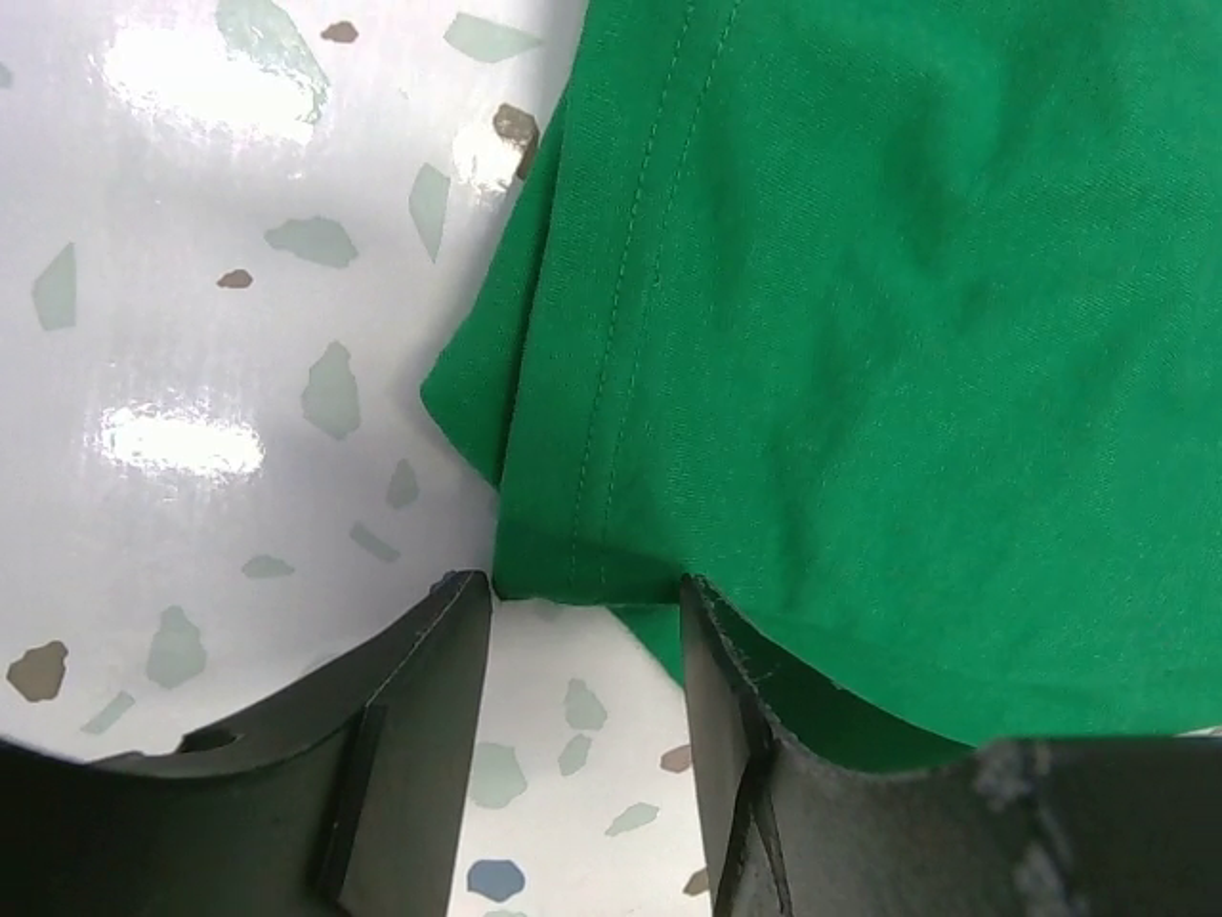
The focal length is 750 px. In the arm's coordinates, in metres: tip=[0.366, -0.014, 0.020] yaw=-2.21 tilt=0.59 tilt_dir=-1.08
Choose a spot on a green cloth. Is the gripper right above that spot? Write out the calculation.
Green cloth: at (842, 333)
Going straight down, the gripper lands at: (579, 582)
Gap right in the image ≈ 0.054 m
Gap up in the image ≈ 0.048 m
Image right, in the arm's axes = (cos(yaw), sin(yaw)) = (cos(-2.21), sin(-2.21)) = (-0.597, -0.803)
Image up, in the arm's axes = (-sin(yaw), cos(yaw)) = (0.803, -0.597)
Move = gap right · image right + gap up · image up = 0.054 · (-0.597, -0.803) + 0.048 · (0.803, -0.597) = (0.006, -0.072) m
Goal = tip + move = (0.366, -0.014) + (0.006, -0.072) = (0.372, -0.086) m
Distance to move = √(0.006² + (-0.072)²) = 0.072 m
Lined up (within 0.02 m)? 0.072 ≥ 0.02, so no
